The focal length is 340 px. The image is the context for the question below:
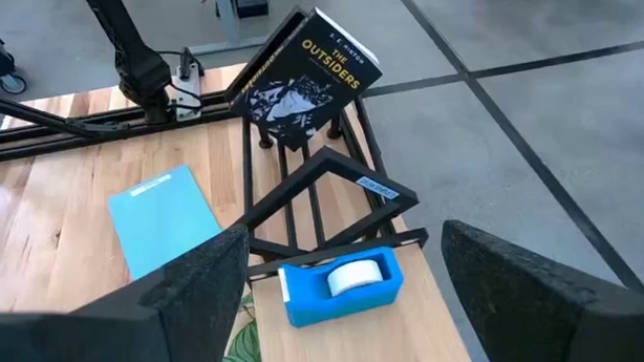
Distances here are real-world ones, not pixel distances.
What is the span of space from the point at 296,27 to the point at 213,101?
1.056 feet

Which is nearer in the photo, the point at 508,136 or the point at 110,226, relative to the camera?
the point at 110,226

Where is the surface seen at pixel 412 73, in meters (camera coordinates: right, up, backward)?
(0.569, 0.672, -2.139)

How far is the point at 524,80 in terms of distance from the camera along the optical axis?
2.078 meters

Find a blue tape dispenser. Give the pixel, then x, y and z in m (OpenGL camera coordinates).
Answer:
(338, 282), at (0.016, -0.101, -0.338)

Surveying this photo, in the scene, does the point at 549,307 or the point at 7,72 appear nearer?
the point at 549,307

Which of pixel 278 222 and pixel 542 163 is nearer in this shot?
pixel 278 222

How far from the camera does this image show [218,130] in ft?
2.353

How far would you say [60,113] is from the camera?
76.0 centimetres

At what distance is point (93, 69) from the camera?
215.4 cm

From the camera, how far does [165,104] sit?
0.694 metres

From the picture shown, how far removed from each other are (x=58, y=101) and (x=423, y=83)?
184.0 cm

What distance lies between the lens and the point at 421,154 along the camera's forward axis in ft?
5.738

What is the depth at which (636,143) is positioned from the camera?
1756 mm

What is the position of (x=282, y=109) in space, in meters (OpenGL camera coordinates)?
(-0.065, 0.118, -0.559)

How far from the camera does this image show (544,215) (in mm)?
1526

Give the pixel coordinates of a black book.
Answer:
(301,71)

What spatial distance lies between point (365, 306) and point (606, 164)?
1911 millimetres

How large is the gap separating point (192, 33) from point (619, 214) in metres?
2.703
